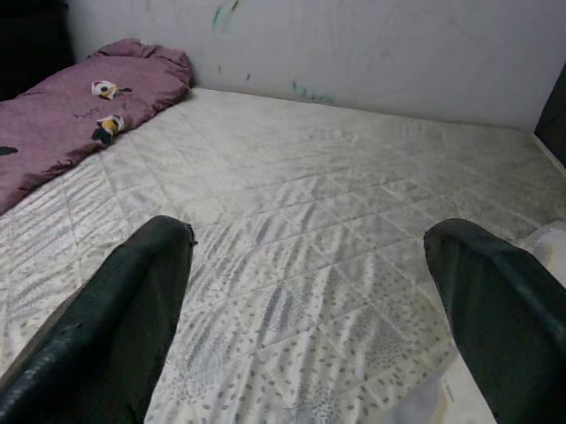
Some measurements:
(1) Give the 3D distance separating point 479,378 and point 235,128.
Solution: ~42.4 in
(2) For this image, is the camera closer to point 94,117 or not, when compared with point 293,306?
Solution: No
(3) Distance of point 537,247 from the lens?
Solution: ~20.6 in
